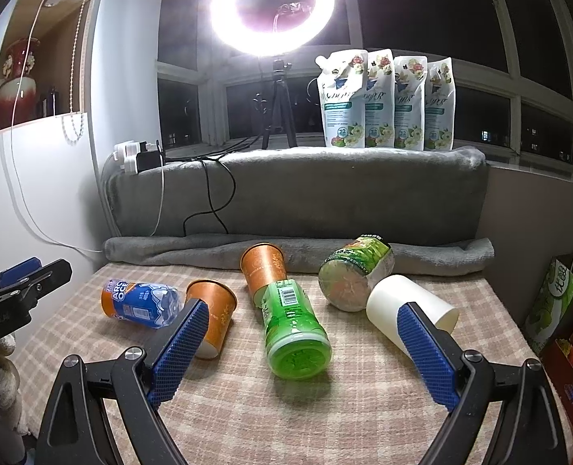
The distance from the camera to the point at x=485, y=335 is 0.226 meters.
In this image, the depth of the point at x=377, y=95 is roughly 0.431 meters.
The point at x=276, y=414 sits 0.193 meters from the camera.
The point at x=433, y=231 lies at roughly 0.395 meters from the camera.
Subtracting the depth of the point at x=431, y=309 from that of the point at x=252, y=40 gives 0.193 meters.
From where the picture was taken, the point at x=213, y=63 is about 0.997 meters away.
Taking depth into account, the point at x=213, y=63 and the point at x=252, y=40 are 0.799 meters apart.
